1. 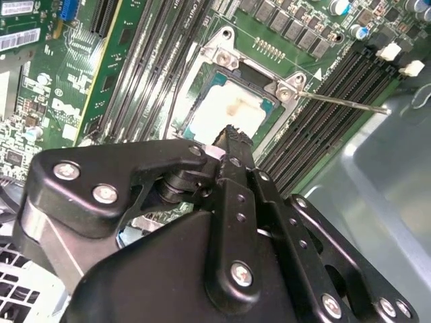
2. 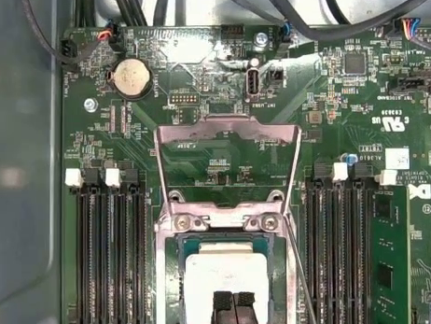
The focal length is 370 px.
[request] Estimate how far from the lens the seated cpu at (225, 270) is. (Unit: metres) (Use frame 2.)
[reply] 0.192m.
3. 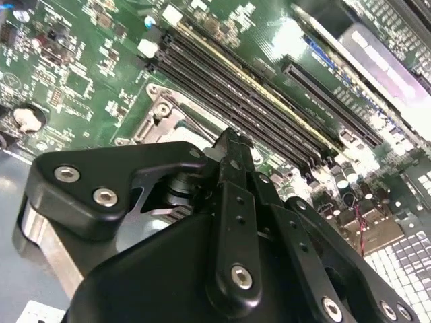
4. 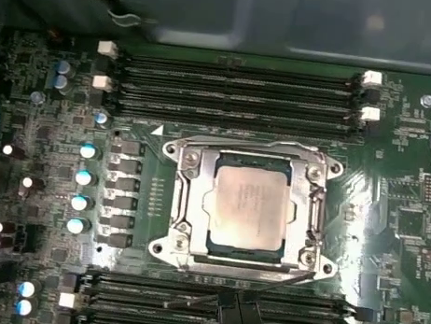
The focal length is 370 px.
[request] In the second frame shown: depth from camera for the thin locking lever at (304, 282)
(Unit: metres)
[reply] 0.197m.
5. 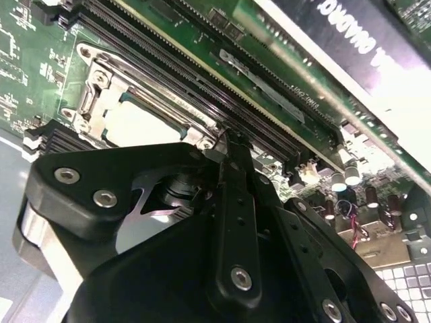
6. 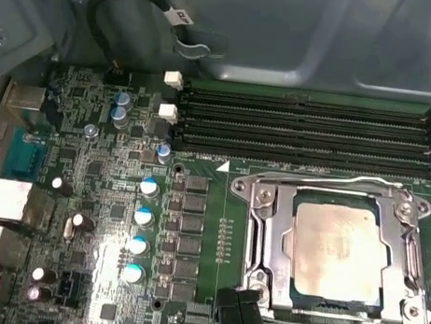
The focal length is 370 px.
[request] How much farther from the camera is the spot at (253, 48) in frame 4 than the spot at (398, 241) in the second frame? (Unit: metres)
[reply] 0.044m.
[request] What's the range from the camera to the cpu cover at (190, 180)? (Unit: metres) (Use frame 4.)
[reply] 0.205m.
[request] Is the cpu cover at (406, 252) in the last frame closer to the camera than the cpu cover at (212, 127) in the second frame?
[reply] Yep.
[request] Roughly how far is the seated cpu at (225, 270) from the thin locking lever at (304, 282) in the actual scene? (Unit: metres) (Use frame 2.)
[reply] 0.044m.
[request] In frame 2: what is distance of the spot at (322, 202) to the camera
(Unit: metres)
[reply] 0.199m.
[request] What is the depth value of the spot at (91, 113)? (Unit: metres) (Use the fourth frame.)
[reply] 0.214m.
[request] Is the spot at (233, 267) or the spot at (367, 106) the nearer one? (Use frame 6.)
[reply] The spot at (233, 267).
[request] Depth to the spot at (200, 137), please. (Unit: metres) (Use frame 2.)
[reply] 0.203m.
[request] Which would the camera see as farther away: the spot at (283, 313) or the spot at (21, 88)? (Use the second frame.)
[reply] The spot at (283, 313).
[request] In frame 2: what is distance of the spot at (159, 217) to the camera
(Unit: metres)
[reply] 0.198m.
